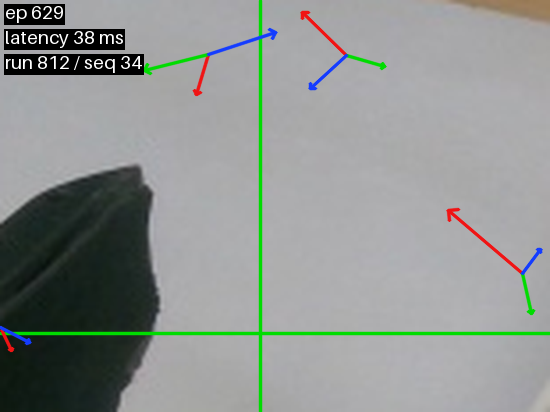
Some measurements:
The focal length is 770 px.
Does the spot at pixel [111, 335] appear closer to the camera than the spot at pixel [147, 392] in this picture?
yes
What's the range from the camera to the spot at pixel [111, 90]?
The spot at pixel [111, 90] sits about 43.6 cm away.
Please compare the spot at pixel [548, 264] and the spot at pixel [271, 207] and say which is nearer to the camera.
The spot at pixel [548, 264], I think.
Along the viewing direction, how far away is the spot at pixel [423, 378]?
Estimated at 25.8 cm.
